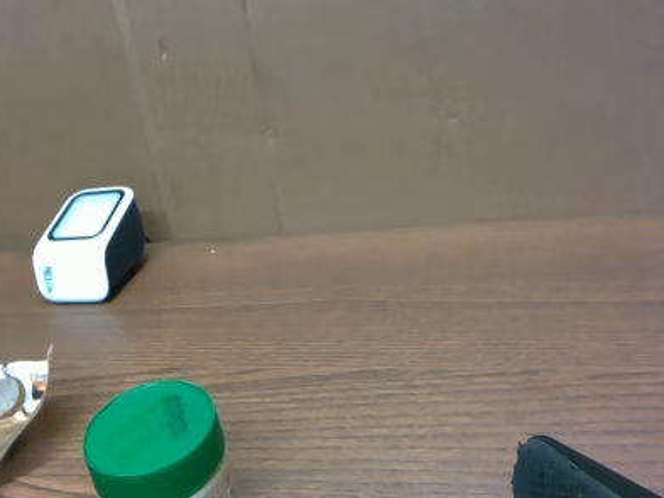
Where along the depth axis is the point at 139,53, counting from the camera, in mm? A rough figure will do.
587mm
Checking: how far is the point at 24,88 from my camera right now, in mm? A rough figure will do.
621mm
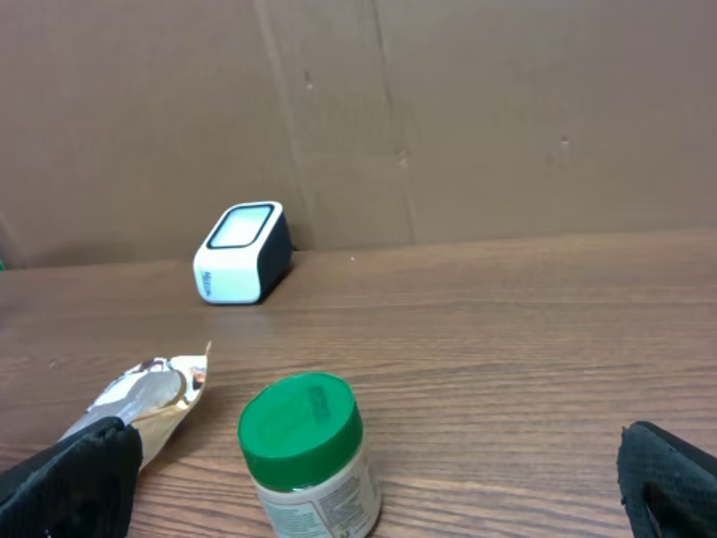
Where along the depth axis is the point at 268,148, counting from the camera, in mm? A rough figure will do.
664mm
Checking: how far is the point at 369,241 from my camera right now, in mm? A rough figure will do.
681mm
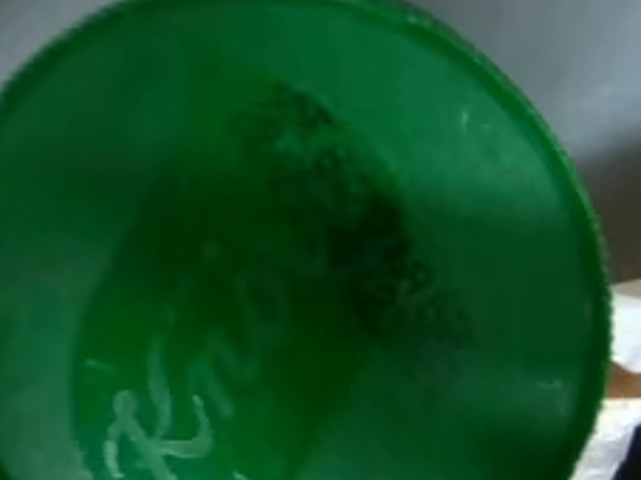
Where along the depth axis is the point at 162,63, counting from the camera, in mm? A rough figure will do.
85mm
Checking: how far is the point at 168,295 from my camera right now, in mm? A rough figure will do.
91mm
